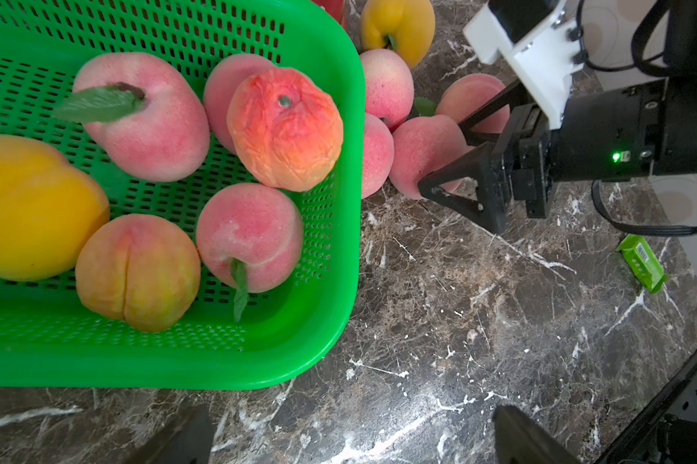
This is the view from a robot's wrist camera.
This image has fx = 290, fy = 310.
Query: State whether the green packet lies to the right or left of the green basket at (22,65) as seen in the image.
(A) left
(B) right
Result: B
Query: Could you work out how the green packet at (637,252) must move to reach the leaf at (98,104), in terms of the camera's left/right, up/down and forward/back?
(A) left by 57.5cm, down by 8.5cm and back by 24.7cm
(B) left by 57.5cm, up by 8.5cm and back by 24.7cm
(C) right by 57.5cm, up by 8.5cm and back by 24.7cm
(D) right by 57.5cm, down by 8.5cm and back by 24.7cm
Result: B
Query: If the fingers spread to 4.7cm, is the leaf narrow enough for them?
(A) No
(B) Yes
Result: B
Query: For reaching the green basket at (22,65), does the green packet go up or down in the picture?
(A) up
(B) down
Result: A
